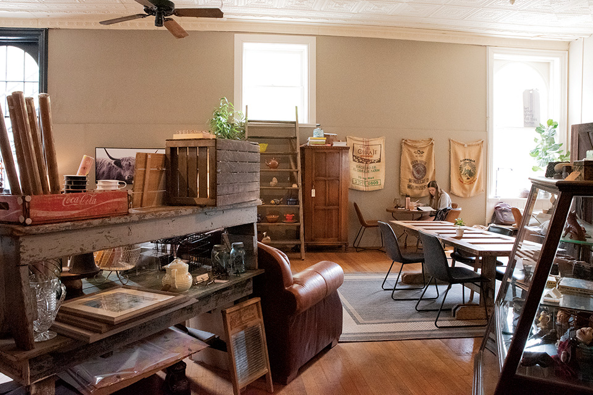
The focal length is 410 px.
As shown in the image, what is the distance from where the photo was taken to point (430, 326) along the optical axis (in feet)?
12.4

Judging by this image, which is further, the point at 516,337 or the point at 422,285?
the point at 422,285

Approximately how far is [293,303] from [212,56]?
20.0 feet

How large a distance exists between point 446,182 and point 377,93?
2.25 m

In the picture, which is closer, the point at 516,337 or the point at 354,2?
the point at 516,337

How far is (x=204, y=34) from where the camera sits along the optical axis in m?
7.55

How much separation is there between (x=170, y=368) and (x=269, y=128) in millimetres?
5836

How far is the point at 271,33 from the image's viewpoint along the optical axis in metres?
7.68

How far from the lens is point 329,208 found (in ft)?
23.9

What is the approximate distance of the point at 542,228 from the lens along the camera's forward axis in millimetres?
1970

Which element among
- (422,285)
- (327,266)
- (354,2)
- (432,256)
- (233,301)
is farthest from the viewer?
(354,2)

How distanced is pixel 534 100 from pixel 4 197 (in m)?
9.49

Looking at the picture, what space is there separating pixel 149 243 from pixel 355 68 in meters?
6.00

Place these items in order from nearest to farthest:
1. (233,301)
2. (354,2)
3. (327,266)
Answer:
(233,301) → (327,266) → (354,2)

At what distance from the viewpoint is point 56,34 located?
739 centimetres

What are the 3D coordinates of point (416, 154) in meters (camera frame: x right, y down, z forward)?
(2.32, -0.83, 8.05)

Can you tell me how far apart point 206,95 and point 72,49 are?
2.49 meters

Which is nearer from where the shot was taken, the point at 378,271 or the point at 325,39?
the point at 378,271

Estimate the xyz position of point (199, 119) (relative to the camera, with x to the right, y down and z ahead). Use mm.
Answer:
(-1784, -1433, 7594)

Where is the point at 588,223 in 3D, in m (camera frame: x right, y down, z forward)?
(1.40, 0.12, 1.98)

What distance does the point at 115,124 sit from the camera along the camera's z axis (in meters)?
7.45

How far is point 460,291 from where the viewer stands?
4.95m

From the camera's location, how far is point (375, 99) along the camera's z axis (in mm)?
7934
